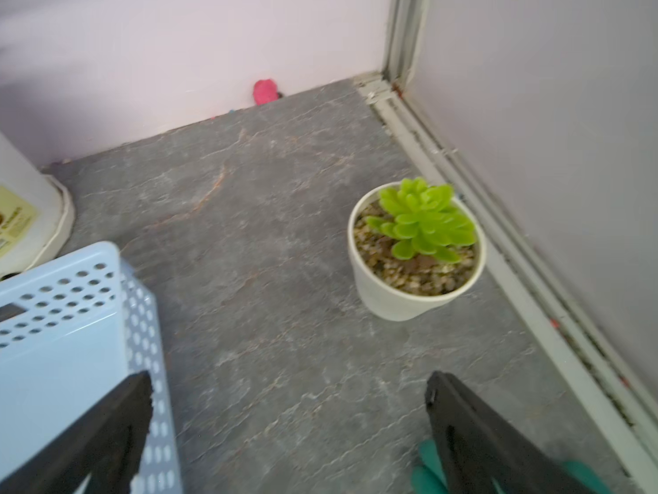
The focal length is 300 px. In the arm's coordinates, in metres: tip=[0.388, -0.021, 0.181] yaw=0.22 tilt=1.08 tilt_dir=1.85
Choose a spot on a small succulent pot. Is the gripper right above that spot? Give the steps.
Small succulent pot: pixel (398, 304)
Going straight down, the gripper lands at: (309, 427)
Offset right in the picture ≈ 0.066 m
Offset up in the picture ≈ 0.064 m
Picture right, in the arm's axes = (cos(yaw), sin(yaw)) = (cos(0.22), sin(0.22)) = (0.976, 0.218)
Picture up, in the arm's axes = (-sin(yaw), cos(yaw)) = (-0.218, 0.976)
Move = offset right × picture right + offset up × picture up = 0.066 × (0.976, 0.218) + 0.064 × (-0.218, 0.976) = (0.050, 0.077) m
Goal = tip + move = (0.388, -0.021) + (0.050, 0.077) = (0.438, 0.056) m
Length of the move = √(0.050² + 0.077²) = 0.092 m
Lined up (within 0.02 m)? 0.092 ≥ 0.02, so no
